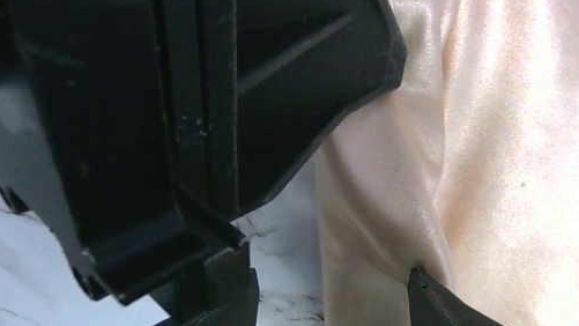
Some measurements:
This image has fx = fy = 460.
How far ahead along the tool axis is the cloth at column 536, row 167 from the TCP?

3.7 cm

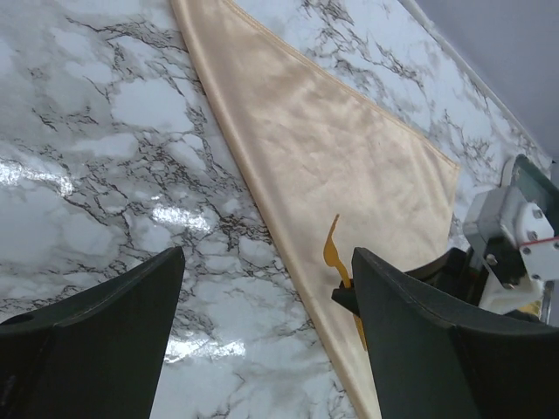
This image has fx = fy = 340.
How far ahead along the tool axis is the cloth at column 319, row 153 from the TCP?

18.9 cm

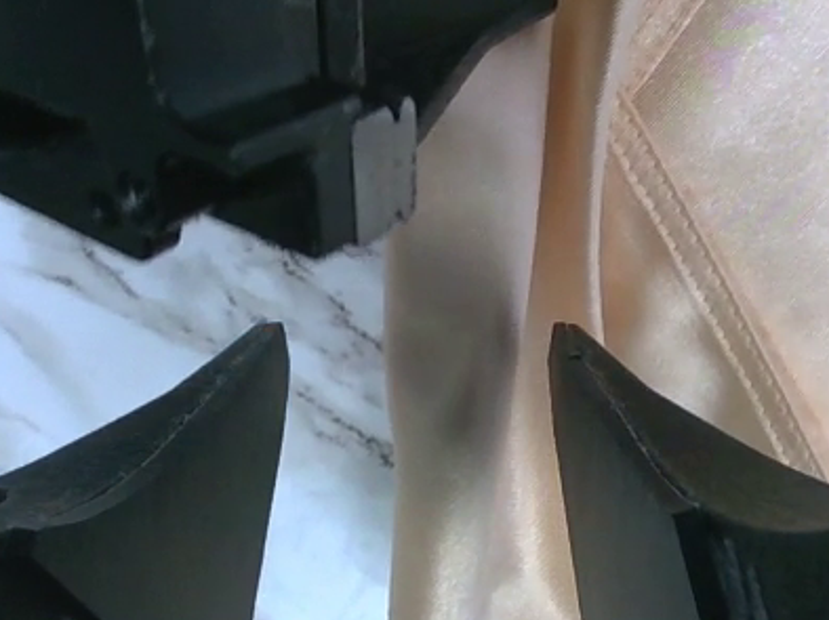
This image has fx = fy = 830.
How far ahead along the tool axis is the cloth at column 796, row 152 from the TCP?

3.2 cm

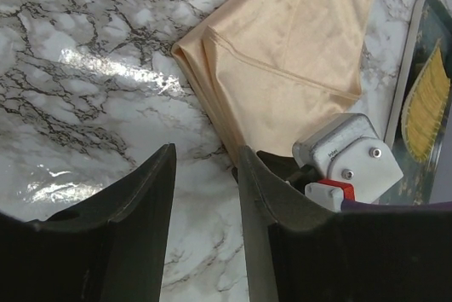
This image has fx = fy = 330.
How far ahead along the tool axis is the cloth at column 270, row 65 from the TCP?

18.8 cm

